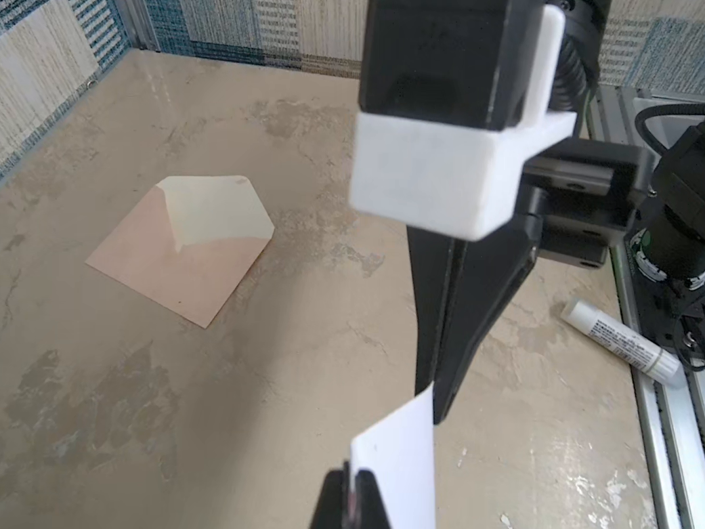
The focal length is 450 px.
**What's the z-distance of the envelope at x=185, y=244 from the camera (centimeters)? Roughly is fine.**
49

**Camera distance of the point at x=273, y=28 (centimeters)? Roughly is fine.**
71

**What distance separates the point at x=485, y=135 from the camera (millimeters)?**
81

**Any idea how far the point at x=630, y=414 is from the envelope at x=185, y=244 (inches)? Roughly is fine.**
18

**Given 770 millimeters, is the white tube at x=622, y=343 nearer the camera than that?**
yes

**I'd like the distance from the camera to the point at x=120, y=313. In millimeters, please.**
447

